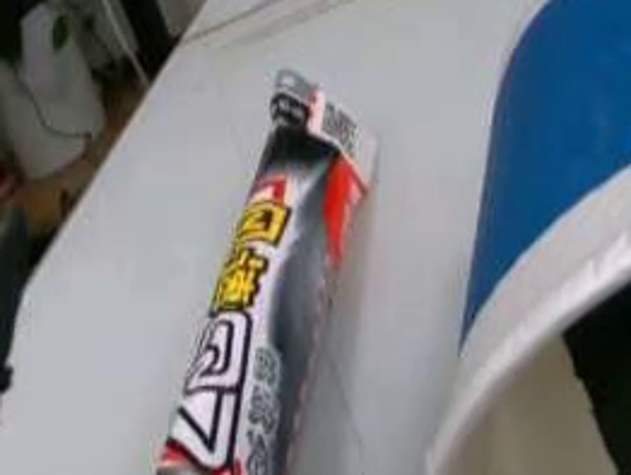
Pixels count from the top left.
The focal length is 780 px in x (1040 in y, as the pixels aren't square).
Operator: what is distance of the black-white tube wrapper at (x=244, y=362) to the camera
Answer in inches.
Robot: approx. 7 in
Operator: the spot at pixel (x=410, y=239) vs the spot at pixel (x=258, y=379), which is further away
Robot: the spot at pixel (x=410, y=239)
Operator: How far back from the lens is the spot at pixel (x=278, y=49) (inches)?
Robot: approx. 15 in
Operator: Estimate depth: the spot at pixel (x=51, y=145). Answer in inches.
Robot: approx. 98 in
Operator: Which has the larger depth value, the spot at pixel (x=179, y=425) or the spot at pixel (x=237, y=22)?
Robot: the spot at pixel (x=237, y=22)
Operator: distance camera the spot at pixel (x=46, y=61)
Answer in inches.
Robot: approx. 94 in
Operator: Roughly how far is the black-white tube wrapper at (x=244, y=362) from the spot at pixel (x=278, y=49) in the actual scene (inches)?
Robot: approx. 8 in
